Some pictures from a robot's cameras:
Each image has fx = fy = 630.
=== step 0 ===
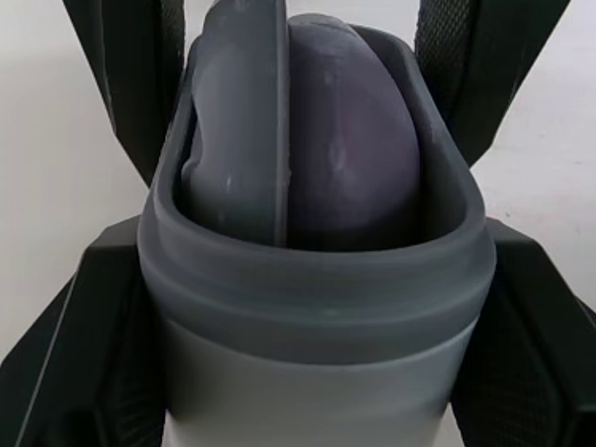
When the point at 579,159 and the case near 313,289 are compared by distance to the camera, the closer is the case near 313,289.
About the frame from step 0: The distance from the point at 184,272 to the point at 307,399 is 2 cm.
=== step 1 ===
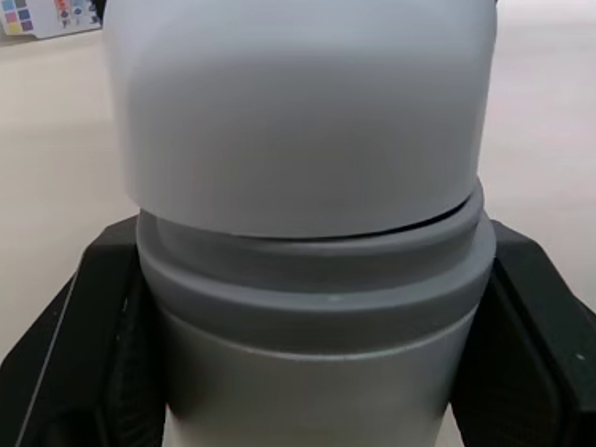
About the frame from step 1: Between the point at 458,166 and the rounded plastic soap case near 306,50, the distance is 2 cm.
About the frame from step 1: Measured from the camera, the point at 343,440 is 7 cm away.
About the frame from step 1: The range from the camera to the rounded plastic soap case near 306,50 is 5 cm.
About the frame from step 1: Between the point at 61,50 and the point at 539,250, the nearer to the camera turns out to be the point at 539,250.
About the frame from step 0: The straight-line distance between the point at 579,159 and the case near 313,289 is 15 cm.
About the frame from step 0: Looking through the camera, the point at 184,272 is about 6 cm away.
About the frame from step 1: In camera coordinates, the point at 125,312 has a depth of 7 cm.
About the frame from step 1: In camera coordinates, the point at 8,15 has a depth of 35 cm.
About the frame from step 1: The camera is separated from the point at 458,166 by 6 cm.
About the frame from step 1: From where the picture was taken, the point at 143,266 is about 7 cm away.
